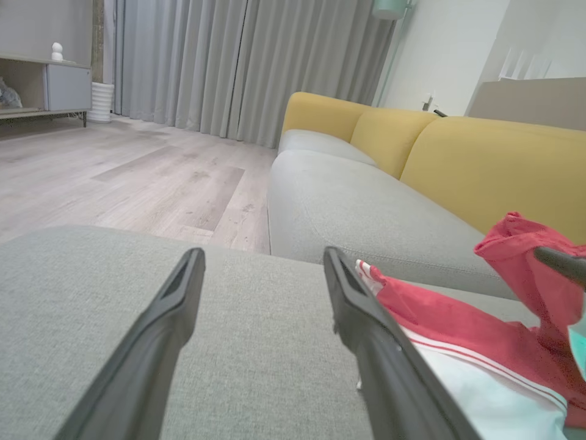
A straight line from pixel (x=563, y=301) to the sofa at (x=513, y=159) would be 86.5 cm long.
The camera's distance to the sofa at (x=513, y=159) comes out to 94.6 cm.
In this image, the depth of pixel (x=417, y=150) is roughly 155.6 cm.
The depth at pixel (x=329, y=29) is 328.0 cm.
Relative to the camera, pixel (x=15, y=305) sits at a depth of 21.8 cm.
Relative to the camera, pixel (x=563, y=301) sits at a depth of 24.4 cm.
Pixel (x=473, y=295) appears at a camera distance of 46.3 cm.
From pixel (x=181, y=289) to pixel (x=329, y=29) it is 382.8 cm.
